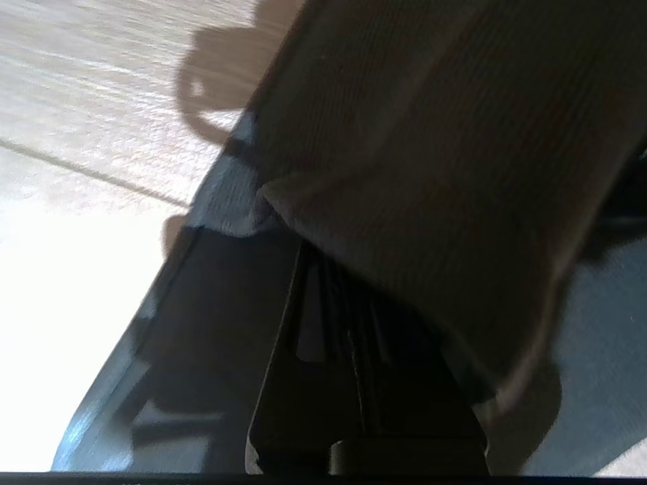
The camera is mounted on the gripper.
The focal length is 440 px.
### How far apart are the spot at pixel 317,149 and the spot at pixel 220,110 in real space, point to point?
roughly 3.4 centimeters

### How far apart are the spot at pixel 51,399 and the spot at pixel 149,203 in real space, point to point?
roughly 8.1 centimeters

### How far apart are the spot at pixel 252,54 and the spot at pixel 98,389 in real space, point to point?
roughly 12.7 centimeters

